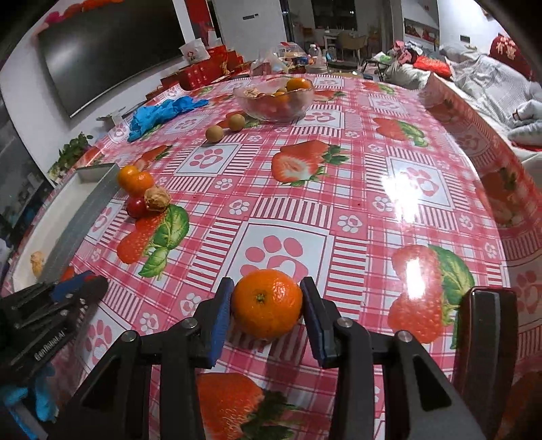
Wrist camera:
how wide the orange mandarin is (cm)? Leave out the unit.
3.6
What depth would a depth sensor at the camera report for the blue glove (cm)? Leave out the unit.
38.0
